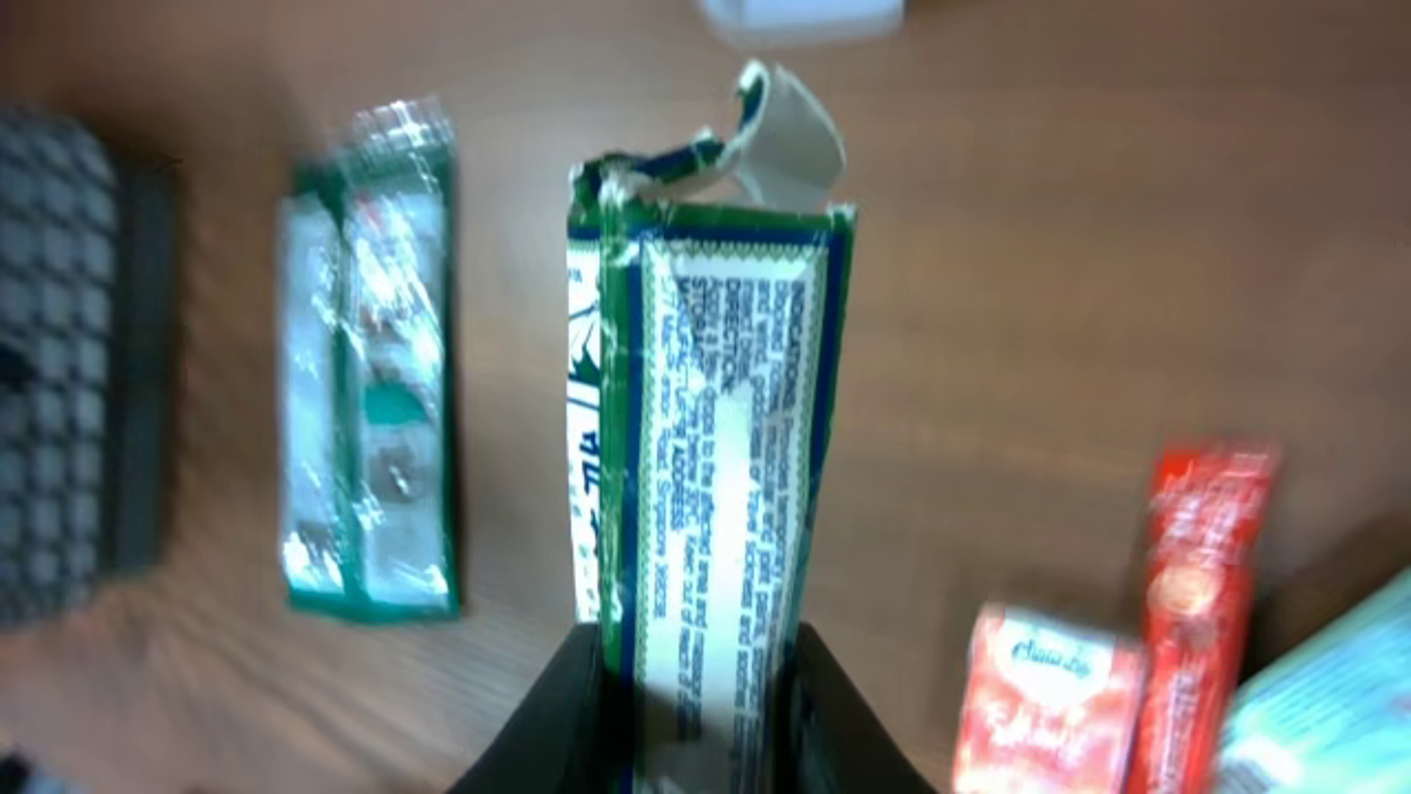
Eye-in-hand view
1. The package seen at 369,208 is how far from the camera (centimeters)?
42.9 centimeters
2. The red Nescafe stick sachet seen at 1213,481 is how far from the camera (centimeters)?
25.4 centimeters
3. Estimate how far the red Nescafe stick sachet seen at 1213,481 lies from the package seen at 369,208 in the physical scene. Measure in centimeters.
44.5 centimeters
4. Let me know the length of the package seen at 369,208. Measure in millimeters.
313 millimeters
